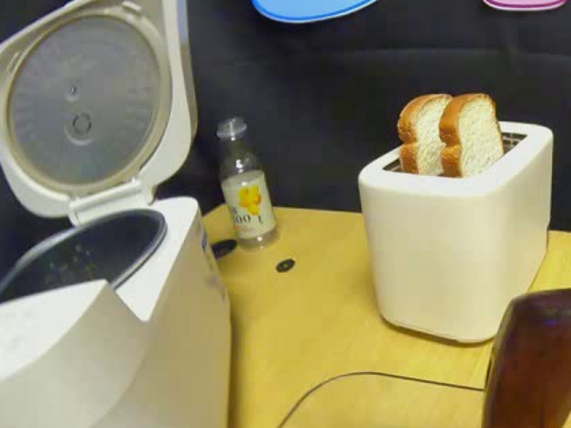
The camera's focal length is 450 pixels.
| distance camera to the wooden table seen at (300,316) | 44.1 cm |
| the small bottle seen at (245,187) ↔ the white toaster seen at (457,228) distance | 33.3 cm |
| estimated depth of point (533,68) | 50.0 cm |
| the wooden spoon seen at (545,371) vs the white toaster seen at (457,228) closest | the wooden spoon |
